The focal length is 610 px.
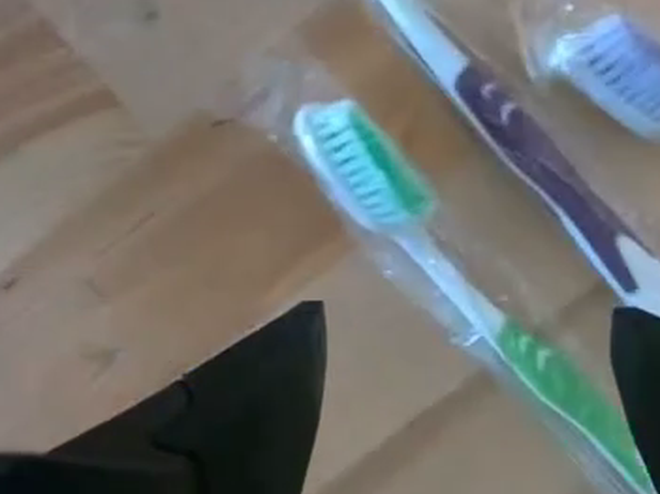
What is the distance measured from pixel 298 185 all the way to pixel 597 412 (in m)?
0.099

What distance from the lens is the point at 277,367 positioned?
83mm

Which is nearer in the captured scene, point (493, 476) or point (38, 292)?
point (38, 292)

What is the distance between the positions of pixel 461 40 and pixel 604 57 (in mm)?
33

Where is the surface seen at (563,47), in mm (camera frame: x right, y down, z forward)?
(52, -45, 129)

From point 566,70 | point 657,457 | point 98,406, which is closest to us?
point 657,457

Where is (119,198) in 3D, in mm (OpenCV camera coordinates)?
(-44, -11, 137)

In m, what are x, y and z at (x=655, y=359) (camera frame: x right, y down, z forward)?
(0.048, 0.017, 0.084)

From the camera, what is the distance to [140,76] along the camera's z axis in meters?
0.130

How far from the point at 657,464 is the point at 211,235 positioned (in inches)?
3.89

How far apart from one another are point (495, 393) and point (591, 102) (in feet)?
0.253

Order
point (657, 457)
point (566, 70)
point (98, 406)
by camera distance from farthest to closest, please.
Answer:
point (98, 406), point (566, 70), point (657, 457)

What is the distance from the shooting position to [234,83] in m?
0.131

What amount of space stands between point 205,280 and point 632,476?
128 millimetres

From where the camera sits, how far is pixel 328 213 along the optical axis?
140 millimetres

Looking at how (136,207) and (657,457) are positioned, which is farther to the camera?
(136,207)

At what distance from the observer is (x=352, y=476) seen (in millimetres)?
161

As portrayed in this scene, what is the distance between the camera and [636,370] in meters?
0.091

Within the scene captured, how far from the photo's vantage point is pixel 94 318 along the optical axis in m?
0.145

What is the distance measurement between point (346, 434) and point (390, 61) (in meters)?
0.092

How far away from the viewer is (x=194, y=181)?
137 mm

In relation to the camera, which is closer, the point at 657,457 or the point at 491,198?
the point at 657,457

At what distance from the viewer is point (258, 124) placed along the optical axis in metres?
0.133
